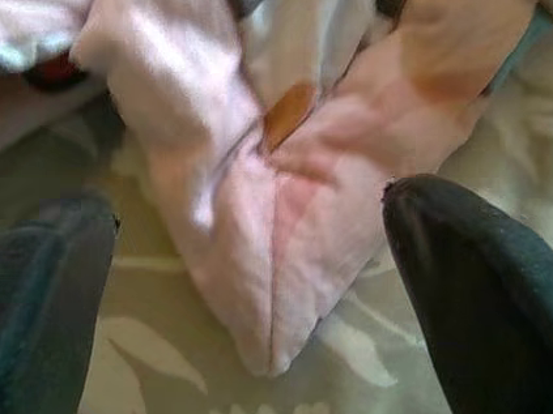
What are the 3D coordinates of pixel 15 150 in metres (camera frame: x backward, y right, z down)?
(-0.177, -0.092, -0.020)

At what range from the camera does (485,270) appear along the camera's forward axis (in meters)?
0.07

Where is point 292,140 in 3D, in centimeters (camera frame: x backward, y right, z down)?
(-16.3, 0.4, -2.1)

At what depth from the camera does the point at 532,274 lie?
0.07 meters

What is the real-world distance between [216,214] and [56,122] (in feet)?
0.24

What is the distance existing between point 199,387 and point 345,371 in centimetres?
5.1

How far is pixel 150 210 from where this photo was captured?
176mm

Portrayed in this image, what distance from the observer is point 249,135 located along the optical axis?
0.16 meters

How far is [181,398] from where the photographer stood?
0.19 meters

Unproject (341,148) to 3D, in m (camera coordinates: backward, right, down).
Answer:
(-0.165, 0.020, -0.018)

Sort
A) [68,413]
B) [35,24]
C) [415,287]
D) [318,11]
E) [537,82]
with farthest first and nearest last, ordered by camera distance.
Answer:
[537,82], [318,11], [35,24], [415,287], [68,413]

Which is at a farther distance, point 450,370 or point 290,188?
point 290,188

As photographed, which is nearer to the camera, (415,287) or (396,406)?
(415,287)

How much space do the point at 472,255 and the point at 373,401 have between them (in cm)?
12.1

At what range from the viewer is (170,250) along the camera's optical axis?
0.572ft

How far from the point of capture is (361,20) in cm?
16.6

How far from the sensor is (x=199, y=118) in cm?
14.4

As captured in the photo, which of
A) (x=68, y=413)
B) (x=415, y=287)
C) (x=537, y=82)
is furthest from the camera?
(x=537, y=82)

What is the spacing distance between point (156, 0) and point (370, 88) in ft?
0.24

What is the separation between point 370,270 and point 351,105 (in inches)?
2.17

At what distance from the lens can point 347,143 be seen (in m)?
0.17

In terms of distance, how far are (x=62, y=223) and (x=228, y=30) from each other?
89 mm
